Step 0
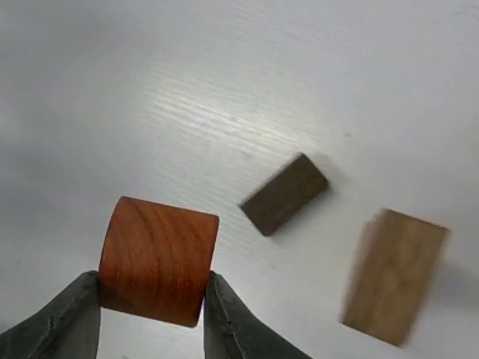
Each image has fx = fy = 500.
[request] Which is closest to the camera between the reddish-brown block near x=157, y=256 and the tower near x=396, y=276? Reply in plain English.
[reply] The reddish-brown block, it seems.
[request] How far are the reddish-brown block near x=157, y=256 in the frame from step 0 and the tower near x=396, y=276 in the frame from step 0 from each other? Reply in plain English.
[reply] Close to 0.140 meters.
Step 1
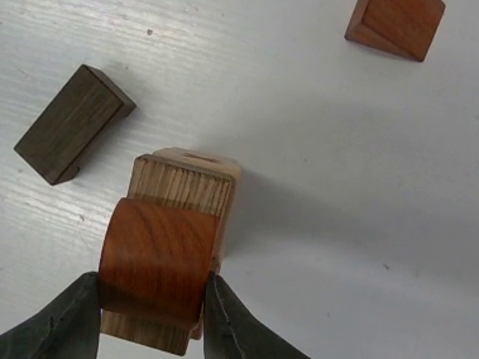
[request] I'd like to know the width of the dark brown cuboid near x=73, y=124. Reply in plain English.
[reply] It's about 0.030 meters across.
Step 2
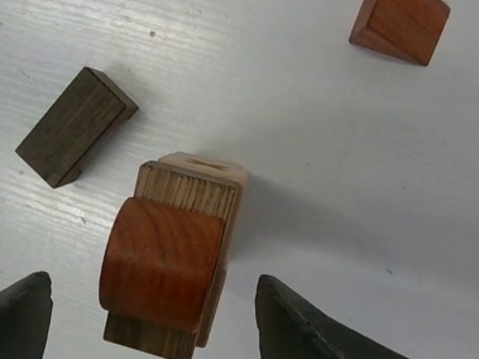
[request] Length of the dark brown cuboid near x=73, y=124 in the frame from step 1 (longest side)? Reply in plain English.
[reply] Estimated 0.062 meters.
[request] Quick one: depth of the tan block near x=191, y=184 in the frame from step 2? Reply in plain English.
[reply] 0.147 meters, roughly.
